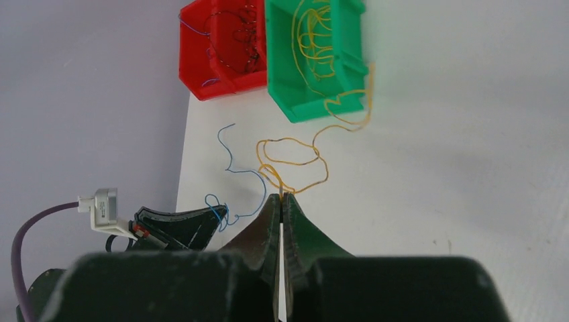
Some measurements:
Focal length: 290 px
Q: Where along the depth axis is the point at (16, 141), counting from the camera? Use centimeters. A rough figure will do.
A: ~55 centimeters
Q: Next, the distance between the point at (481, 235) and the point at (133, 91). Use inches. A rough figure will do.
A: ~28 inches
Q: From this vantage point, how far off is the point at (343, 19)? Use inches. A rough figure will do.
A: ~14 inches
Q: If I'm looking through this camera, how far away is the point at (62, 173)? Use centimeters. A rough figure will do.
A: ~61 centimeters
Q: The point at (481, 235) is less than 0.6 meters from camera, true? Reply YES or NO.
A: YES
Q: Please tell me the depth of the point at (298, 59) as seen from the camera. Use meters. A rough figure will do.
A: ~0.45 meters
